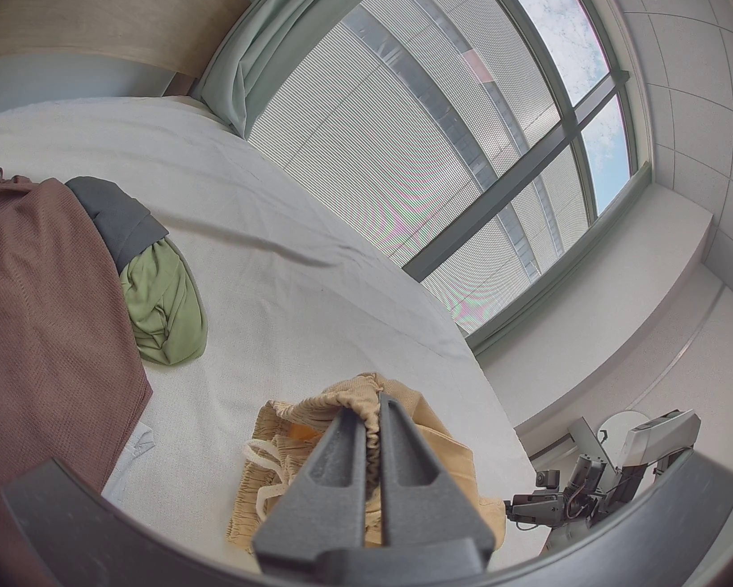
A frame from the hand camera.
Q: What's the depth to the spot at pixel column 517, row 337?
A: About 180.1 centimeters.
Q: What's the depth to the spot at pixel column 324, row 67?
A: About 73.1 centimeters.
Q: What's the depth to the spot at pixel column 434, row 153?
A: About 110.7 centimeters.
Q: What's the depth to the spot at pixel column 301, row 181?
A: About 107.3 centimeters.
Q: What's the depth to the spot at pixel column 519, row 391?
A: About 161.1 centimeters.
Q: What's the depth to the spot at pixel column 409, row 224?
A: About 136.6 centimeters.
